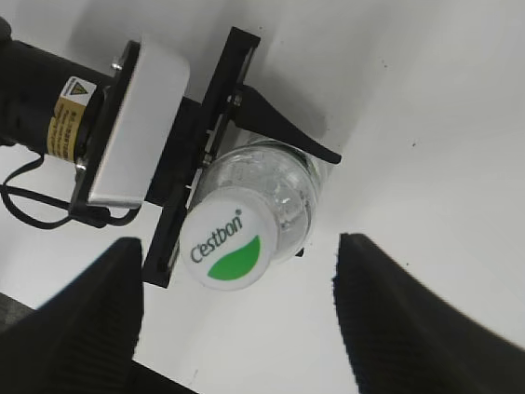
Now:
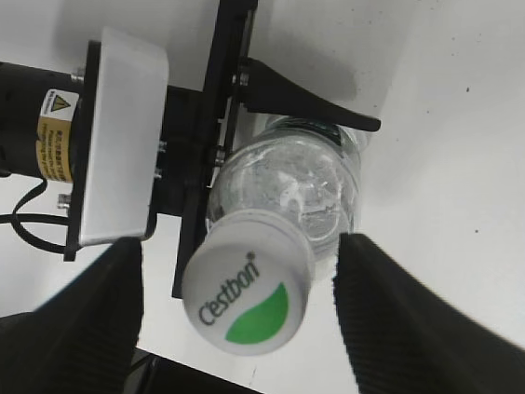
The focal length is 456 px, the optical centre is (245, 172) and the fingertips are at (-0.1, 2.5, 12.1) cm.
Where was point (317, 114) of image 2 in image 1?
[293, 141]
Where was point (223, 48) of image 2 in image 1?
[225, 74]
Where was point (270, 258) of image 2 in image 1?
[251, 216]
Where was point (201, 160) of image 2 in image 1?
[192, 159]
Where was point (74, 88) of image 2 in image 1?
[93, 79]
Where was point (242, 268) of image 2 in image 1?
[230, 220]
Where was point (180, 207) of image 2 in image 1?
[164, 196]
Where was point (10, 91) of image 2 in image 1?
[37, 71]
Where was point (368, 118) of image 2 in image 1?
[332, 152]
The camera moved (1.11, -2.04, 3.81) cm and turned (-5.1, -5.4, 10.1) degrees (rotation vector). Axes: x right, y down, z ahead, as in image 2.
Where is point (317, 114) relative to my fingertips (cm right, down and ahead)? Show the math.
Same point in image 1: (293, 141)
Lens distortion: small
Corrected for the turn = (293, 141) rotated by (5.1, 5.4, -10.1) degrees = (328, 87)
Disparity in y = 87 - 114 = -27 px
Pixels from centre = 87 - 172 = -85 px
Depth = (focal length · move down - pixels from centre · move ahead) / disparity = (456 · (-2.04) - (-85) · 3.81) / (-27) = (-930.24 - (-323.85)) / (-27) = -606.39 / (-27) = 22.5 cm
Right of the camera = (x - centre x) · depth / focal length = (317 - 245) · 22.5 / 456 = 3.6 cm
Down from the camera = (y - centre y) · depth / focal length = (114 - 172) · 22.5 / 456 = -2.9 cm
From the fingertips = (right, down, depth) - fingertips = (3.6, -2.9, 22.5) - (-0.1, 2.5, 12.1) = (3.7, -5.4, 10.4) cm
Between the fingers? no
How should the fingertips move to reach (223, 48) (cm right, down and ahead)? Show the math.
Same point in image 1: (225, 74)
Lens distortion: small
Corrected for the turn = (225, 74) rotated by (5.1, 5.4, -10.1) degrees = (247, 32)
Disparity in x = 247 - 223 = 24 px
Pixels from centre = 247 - 245 = 2 px
Depth = (focal length · move right - pixels from centre · move ahead) / disparity = (456 · 1.11 - 2 · 3.81) / 24 = (506.16 - 7.62) / 24 = 498.54 / 24 = 20.8 cm
Right of the camera = (x - centre x) · depth / focal length = (223 - 245) · 20.8 / 456 = -1.0 cm
Down from the camera = (y - centre y) · depth / focal length = (48 - 172) · 20.8 / 456 = -5.7 cm
From the fingertips = (right, down, depth) - fingertips = (-1.0, -5.7, 20.8) - (-0.1, 2.5, 12.1) = (-0.9, -8.2, 8.7) cm
Between the fingers? no
